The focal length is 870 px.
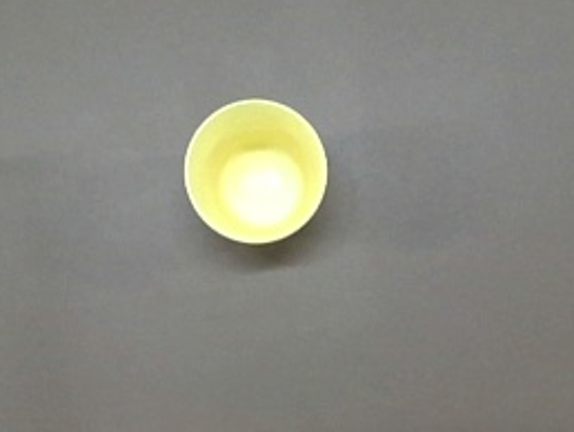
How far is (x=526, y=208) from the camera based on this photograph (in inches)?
21.49

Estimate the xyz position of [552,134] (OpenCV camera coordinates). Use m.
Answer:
(0.165, -0.049, 0.547)

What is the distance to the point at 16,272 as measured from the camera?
54.6cm

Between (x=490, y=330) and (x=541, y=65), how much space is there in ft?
0.545

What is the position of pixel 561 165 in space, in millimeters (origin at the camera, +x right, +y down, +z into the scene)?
(171, -30, 546)

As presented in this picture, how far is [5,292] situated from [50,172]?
0.267ft

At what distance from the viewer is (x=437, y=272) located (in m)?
0.545

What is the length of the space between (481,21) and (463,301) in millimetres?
172

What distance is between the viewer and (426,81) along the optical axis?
1.800 ft

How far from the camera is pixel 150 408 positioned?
543 mm

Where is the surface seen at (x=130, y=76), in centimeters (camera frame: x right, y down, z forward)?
(-9.7, -8.4, 54.9)

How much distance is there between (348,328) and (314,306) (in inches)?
1.00

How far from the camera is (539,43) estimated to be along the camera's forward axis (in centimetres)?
54.9

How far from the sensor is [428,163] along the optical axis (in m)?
0.547

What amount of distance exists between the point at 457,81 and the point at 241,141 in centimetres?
14.0

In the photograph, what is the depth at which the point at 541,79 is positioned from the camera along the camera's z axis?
0.548m

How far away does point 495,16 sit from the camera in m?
0.550

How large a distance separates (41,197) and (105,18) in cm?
11.7
